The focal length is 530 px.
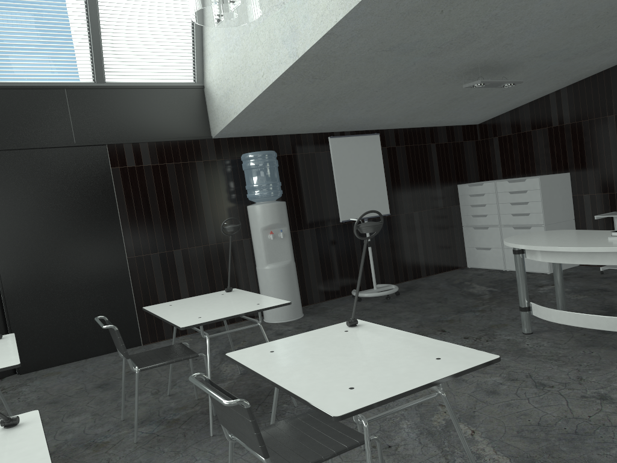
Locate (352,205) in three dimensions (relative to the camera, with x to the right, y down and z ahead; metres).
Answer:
(0.50, -0.29, 6.06)

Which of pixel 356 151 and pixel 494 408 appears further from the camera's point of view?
pixel 356 151

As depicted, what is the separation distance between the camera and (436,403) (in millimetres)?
3127

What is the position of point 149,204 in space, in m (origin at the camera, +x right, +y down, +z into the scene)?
(-1.57, -0.27, 5.29)

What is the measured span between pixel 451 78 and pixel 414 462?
3.85 m

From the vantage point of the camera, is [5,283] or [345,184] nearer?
[5,283]

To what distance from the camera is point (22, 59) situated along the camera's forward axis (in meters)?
4.71

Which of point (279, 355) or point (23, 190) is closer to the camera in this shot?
point (279, 355)

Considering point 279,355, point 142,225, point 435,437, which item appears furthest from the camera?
point 142,225

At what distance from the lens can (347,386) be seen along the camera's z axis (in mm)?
1770

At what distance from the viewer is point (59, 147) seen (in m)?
4.91

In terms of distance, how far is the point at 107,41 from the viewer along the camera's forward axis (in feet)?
16.6

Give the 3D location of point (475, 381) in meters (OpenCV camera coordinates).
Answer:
(1.06, 0.95, 3.38)

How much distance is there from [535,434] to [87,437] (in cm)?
255

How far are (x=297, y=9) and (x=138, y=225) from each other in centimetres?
259

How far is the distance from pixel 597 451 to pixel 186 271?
4.04 m

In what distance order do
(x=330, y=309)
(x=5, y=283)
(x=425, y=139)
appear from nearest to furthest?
1. (x=5, y=283)
2. (x=330, y=309)
3. (x=425, y=139)

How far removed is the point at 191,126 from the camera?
5.52m

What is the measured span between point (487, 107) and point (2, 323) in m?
5.85

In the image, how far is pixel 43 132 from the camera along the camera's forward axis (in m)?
4.82

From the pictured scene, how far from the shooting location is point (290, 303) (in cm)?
326

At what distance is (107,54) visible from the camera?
5.04 meters

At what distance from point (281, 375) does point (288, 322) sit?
3.60 meters
